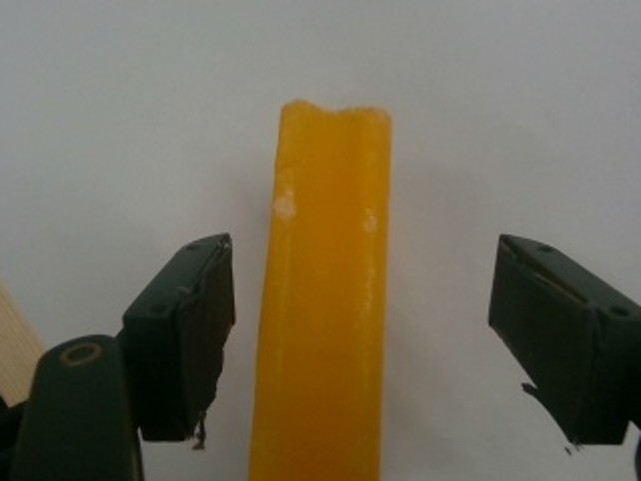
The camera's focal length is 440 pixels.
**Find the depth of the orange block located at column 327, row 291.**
Approx. 9.7 centimetres

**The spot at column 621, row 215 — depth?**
Approx. 16.8 centimetres

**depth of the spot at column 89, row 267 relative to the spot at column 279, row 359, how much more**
Approx. 7.3 centimetres

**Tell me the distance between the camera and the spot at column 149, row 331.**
Approx. 6.7 centimetres

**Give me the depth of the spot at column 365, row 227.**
Approx. 9.9 centimetres

